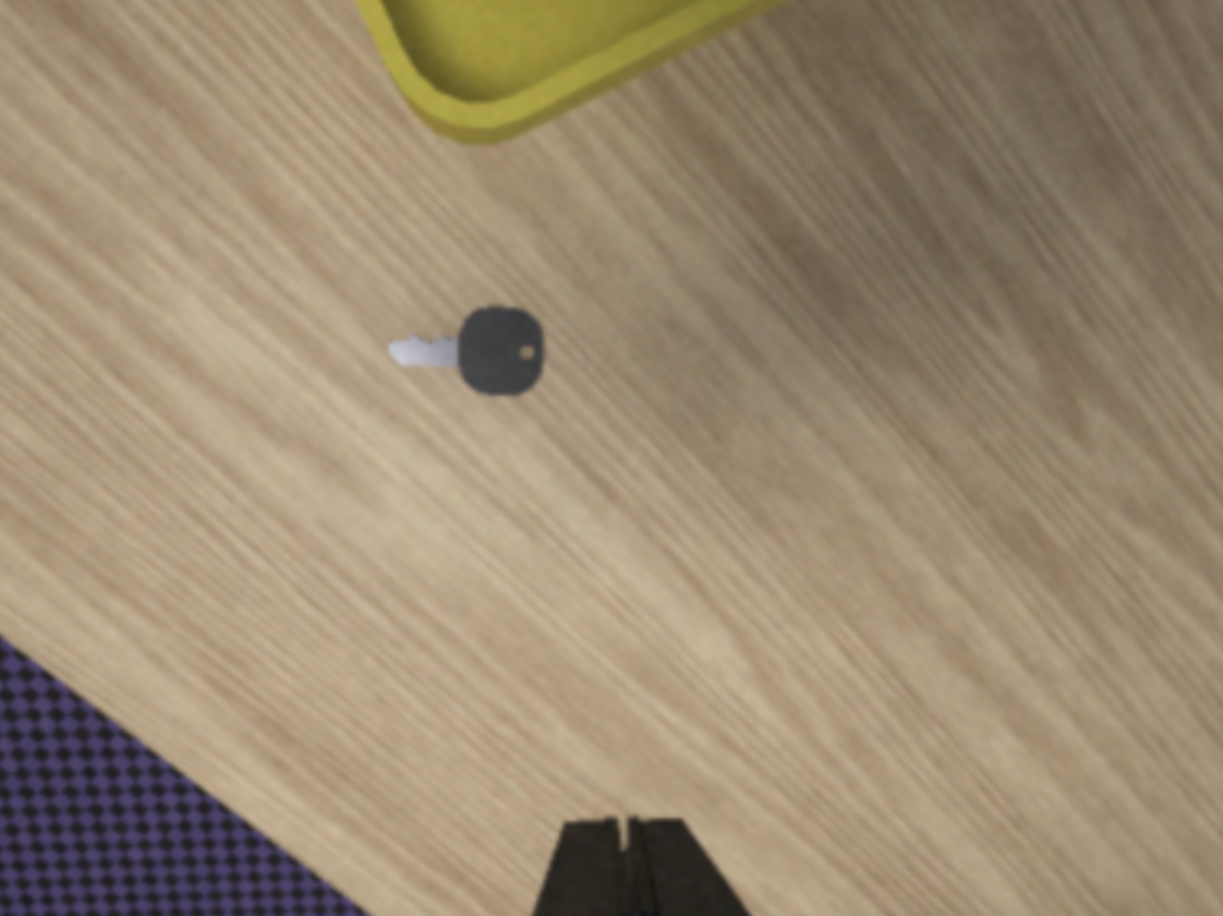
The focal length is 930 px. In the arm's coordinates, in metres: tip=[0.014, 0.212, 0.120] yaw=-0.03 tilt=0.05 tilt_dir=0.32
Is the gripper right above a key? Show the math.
Key: at (485, 351)
Going straight down, the gripper lands at: (540, 502)
Offset right in the picture ~ -0.014 m
Offset up in the picture ~ 0.046 m
Picture right, in the arm's axes = (cos(yaw), sin(yaw)) = (cos(-0.03), sin(-0.03)) = (1.000, -0.030)
Picture up, in the arm's axes = (-sin(yaw), cos(yaw)) = (0.030, 1.000)
Move = offset right * picture right + offset up * picture up = -0.014 * (1.000, -0.030) + 0.046 * (0.030, 1.000) = (-0.013, 0.046) m
New position = tip + move = (0.014, 0.212) + (-0.013, 0.046) = (0.001, 0.258) m
Distance to move = sqrt((-0.013)**2 + 0.046**2) = 0.048 m
Lined up (within 0.02 m)? 0.048 >= 0.02, so no
